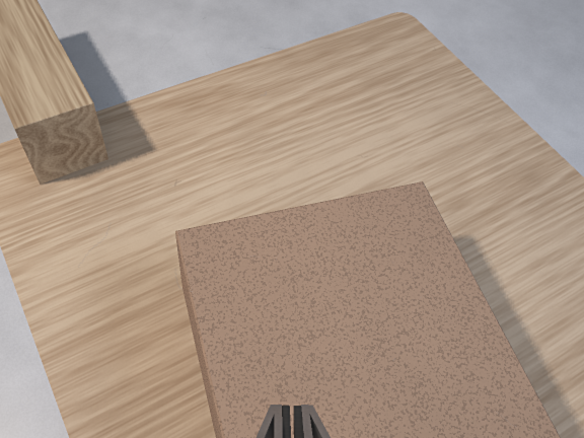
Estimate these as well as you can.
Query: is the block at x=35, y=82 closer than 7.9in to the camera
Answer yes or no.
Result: no
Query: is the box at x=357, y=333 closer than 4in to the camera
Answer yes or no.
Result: no
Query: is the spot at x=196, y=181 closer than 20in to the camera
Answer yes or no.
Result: yes
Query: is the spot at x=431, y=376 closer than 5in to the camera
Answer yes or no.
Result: no
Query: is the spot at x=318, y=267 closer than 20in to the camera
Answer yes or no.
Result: yes
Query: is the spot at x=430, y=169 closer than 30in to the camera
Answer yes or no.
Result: yes
